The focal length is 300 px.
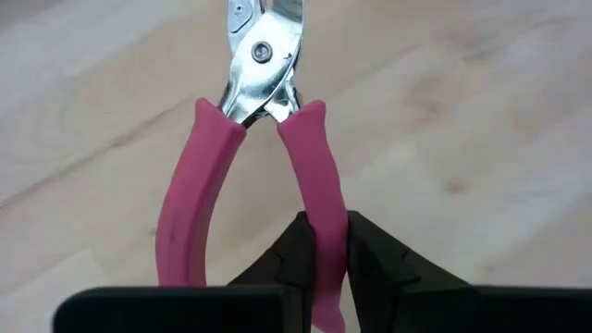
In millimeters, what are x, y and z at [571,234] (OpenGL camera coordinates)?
(166, -39, -180)

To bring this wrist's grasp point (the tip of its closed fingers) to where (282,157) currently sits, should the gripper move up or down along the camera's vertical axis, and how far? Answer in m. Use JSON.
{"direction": "up", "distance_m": 0.026}

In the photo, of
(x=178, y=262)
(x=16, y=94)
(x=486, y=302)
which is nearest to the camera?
(x=486, y=302)

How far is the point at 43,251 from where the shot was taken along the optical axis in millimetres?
162

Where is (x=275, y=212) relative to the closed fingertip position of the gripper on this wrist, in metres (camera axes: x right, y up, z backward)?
(-0.023, -0.005, -0.062)

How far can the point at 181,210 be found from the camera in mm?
80

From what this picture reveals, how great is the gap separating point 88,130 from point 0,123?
0.157 ft

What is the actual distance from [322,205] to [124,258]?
13.5 centimetres

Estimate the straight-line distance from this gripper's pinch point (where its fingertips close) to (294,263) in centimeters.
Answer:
4.4

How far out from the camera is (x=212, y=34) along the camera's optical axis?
17.9 centimetres

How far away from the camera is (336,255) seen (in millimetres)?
88

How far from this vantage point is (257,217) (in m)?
0.170

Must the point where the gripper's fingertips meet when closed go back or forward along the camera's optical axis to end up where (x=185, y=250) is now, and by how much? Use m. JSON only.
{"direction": "back", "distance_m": 0.028}

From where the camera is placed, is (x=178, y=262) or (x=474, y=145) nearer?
(x=178, y=262)

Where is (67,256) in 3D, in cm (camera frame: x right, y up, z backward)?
(-12.7, -4.8, -16.3)

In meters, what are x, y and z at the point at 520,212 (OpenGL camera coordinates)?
(0.134, -0.026, -0.180)

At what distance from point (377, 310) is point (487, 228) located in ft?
0.471

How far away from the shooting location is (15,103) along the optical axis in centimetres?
16.9

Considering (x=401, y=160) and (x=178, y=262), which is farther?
(x=401, y=160)

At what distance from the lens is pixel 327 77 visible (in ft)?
0.594

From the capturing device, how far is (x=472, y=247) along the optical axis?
6.92 inches

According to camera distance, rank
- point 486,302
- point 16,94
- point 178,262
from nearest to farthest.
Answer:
point 486,302, point 178,262, point 16,94

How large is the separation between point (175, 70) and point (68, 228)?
10.6 cm

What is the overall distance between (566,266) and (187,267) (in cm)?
21.6

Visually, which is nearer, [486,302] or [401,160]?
[486,302]

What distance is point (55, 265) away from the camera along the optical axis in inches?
6.36

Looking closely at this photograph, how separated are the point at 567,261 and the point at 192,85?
247mm
